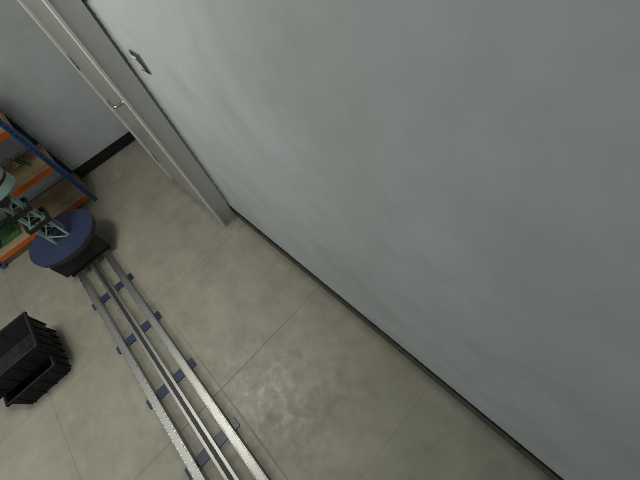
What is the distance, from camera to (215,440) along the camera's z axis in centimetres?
165.7

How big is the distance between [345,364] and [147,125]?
5.366 ft

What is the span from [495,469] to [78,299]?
8.973 ft

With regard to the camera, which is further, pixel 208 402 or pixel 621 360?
pixel 208 402

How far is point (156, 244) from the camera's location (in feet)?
8.146

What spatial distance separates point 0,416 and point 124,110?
2.015 metres

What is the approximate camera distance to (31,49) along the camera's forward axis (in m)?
2.470

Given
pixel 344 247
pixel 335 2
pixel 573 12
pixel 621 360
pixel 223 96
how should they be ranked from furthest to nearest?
pixel 344 247 → pixel 223 96 → pixel 621 360 → pixel 335 2 → pixel 573 12

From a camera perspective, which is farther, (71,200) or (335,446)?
(71,200)

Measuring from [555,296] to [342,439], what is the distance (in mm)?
1362

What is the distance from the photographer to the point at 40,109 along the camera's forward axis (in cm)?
268.5

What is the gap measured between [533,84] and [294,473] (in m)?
1.761

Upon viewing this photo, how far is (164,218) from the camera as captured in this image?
8.583 ft

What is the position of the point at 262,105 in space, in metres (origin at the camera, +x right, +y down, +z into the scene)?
(-0.145, -0.338, 0.817)

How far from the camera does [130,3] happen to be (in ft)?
3.175

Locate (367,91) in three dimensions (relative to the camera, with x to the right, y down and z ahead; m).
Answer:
(0.075, -0.234, 0.512)

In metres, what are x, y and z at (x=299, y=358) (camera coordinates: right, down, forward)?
(-0.114, 0.657, 1.800)

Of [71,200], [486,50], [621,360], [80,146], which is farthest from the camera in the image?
[80,146]

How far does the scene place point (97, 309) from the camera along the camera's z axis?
2.221 meters

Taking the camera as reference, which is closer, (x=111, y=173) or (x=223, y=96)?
(x=223, y=96)

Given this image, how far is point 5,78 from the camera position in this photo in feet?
8.047

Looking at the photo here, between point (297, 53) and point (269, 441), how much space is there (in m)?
1.703

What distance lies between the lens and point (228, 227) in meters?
2.422
